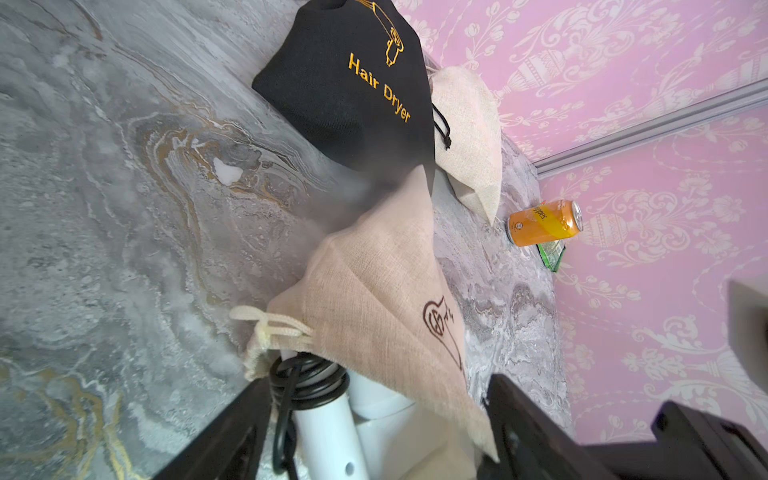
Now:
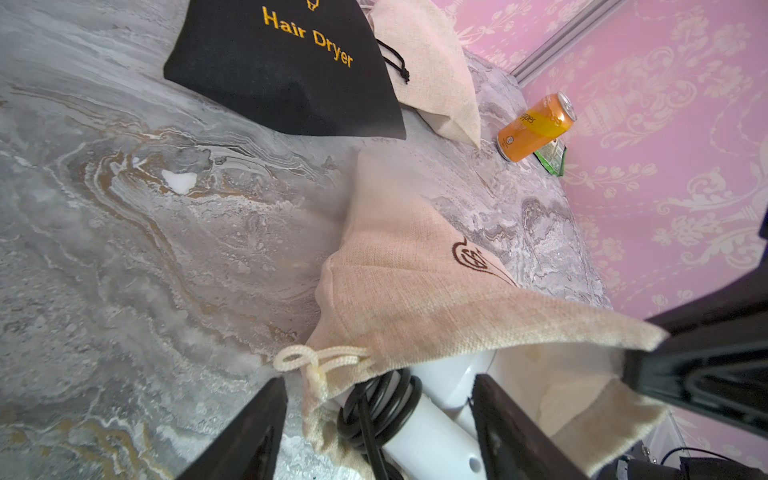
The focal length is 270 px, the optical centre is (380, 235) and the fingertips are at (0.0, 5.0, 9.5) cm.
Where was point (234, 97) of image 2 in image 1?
[302, 119]
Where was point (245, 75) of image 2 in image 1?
[318, 106]
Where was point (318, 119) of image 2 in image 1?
[364, 158]
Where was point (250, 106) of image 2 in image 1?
[311, 129]
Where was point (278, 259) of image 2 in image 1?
[288, 271]
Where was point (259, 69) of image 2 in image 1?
[331, 104]
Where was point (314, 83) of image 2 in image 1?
[372, 128]
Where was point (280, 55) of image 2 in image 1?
[352, 98]
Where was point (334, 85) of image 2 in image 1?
[388, 133]
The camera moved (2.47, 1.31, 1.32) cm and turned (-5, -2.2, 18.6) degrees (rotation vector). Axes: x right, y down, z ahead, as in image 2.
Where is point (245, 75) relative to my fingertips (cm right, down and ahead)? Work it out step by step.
Same point in image 1: (318, 106)
Lens distortion: small, but non-square pixels can throw off triangulation
Depth by eye ~ 19.0 cm
Right of the camera ~ -9.5 cm
Down from the camera ~ -10.6 cm
From the fingertips = (right, down, depth) - fingertips = (-9.5, -10.6, 19.0) - (0.0, 5.0, 9.5) = (-9.5, -15.6, 9.5) cm
Would the fingertips close on that exact spot? no
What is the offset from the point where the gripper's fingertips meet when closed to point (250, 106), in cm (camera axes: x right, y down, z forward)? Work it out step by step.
Same point in image 1: (311, 129)
Lens distortion: small, but non-square pixels can throw off triangulation
Depth by eye ~ 20.7 cm
Right of the camera ~ -10.0 cm
Down from the camera ~ -9.3 cm
From the fingertips = (right, down, depth) - fingertips = (-10.0, -9.3, 20.7) - (0.0, 5.0, 9.5) = (-10.0, -14.3, 11.2) cm
Would the fingertips close on that exact spot? no
